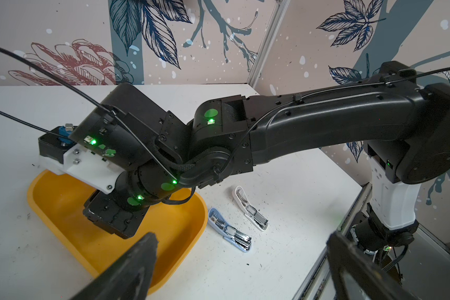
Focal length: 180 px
sideways move to the yellow tray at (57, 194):
0.302 m left
